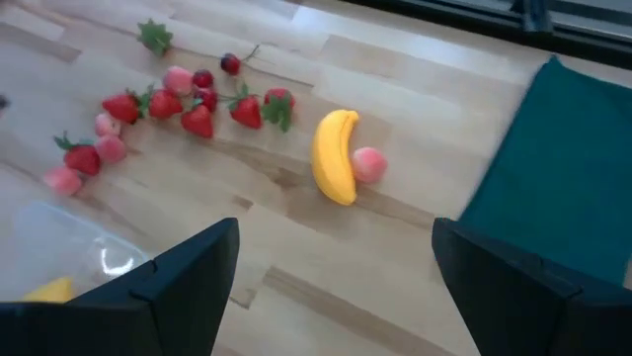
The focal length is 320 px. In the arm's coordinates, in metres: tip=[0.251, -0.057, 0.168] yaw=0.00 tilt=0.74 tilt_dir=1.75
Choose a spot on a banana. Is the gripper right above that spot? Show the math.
Banana: pixel (332, 172)
Where the gripper would land: (360, 273)
Offset right in the image ≈ -0.019 m
Offset up in the image ≈ 0.083 m
Image right, in the arm's axes = (cos(yaw), sin(yaw)) = (cos(0.00), sin(0.00)) = (1.000, 0.000)
Image up, in the arm's axes = (-sin(yaw), cos(yaw)) = (0.000, 1.000)
Move = offset right · image right + offset up · image up = -0.019 · (1.000, 0.000) + 0.083 · (0.000, 1.000) = (-0.019, 0.083) m
New position = tip + move = (0.251, -0.057) + (-0.019, 0.083) = (0.232, 0.026) m
Distance to move = √((-0.019)² + 0.083²) = 0.085 m
Lined up (within 0.02 m)? 0.085 ≥ 0.02, so no
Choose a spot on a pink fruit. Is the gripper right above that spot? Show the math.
Pink fruit: pixel (369, 163)
Where the gripper would land: (360, 273)
Offset right in the image ≈ 0.014 m
Offset up in the image ≈ 0.092 m
Image right, in the arm's axes = (cos(yaw), sin(yaw)) = (cos(0.00), sin(0.00)) = (1.000, 0.000)
Image up, in the arm's axes = (-sin(yaw), cos(yaw)) = (0.000, 1.000)
Move = offset right · image right + offset up · image up = 0.014 · (1.000, 0.000) + 0.092 · (0.000, 1.000) = (0.014, 0.092) m
New position = tip + move = (0.251, -0.057) + (0.014, 0.092) = (0.265, 0.035) m
Distance to move = √(0.014² + 0.092²) = 0.093 m
Lined up (within 0.02 m)? 0.093 ≥ 0.02, so no
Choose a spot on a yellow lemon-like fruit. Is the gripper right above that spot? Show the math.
Yellow lemon-like fruit: pixel (55, 292)
Where the gripper would land: (360, 273)
Offset right in the image ≈ -0.252 m
Offset up in the image ≈ -0.018 m
Image right, in the arm's axes = (cos(yaw), sin(yaw)) = (cos(0.00), sin(0.00)) = (1.000, 0.000)
Image up, in the arm's axes = (-sin(yaw), cos(yaw)) = (0.000, 1.000)
Move = offset right · image right + offset up · image up = -0.252 · (1.000, 0.000) + (-0.018) · (0.000, 1.000) = (-0.252, -0.018) m
New position = tip + move = (0.251, -0.057) + (-0.252, -0.018) = (-0.001, -0.075) m
Distance to move = √((-0.252)² + (-0.018)²) = 0.253 m
Lined up (within 0.02 m)? 0.253 ≥ 0.02, so no
